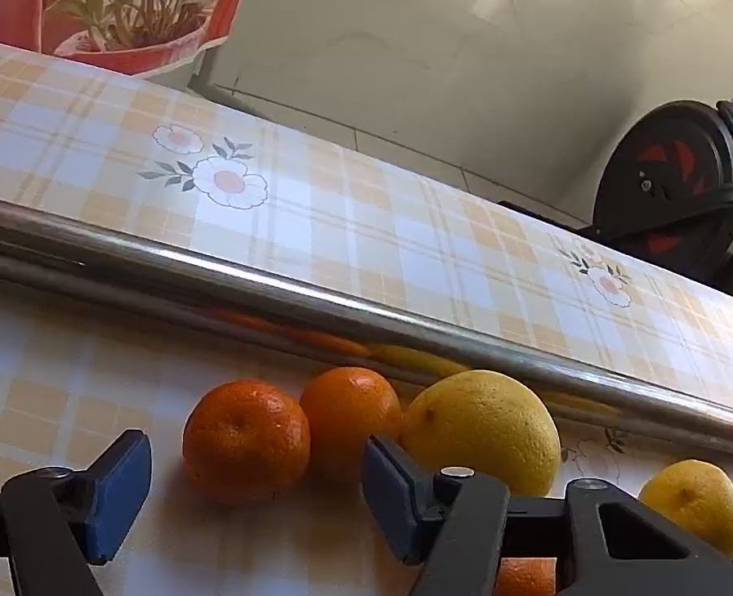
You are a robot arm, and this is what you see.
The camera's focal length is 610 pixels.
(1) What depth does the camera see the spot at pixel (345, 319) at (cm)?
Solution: about 22.6cm
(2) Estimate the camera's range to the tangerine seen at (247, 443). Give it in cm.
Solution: about 16.9cm
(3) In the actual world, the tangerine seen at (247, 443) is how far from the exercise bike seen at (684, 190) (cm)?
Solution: about 122.6cm
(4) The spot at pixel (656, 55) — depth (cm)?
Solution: about 132.0cm
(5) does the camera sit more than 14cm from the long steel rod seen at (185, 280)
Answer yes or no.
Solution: yes
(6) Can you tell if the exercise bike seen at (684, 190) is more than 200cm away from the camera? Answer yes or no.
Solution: no
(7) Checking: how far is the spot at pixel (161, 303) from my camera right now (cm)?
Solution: about 20.5cm
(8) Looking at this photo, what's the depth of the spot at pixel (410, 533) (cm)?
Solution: about 9.9cm
